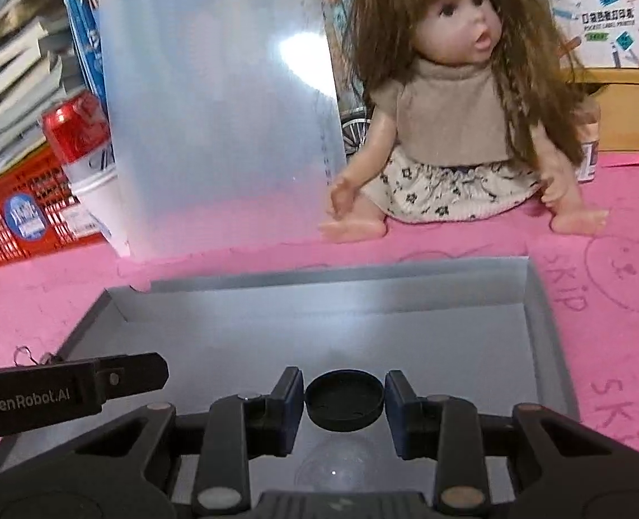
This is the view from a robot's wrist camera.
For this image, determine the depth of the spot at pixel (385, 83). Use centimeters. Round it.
Maybe 30 centimeters.
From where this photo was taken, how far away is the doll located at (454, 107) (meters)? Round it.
I'd estimate 0.28 meters.
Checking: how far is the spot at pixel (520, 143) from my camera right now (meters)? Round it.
Depth: 0.27 meters.
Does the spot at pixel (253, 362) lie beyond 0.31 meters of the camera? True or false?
false
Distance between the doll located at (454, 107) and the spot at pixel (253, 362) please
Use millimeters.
I get 225 millimeters.
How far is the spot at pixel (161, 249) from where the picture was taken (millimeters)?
Maybe 386 millimeters.
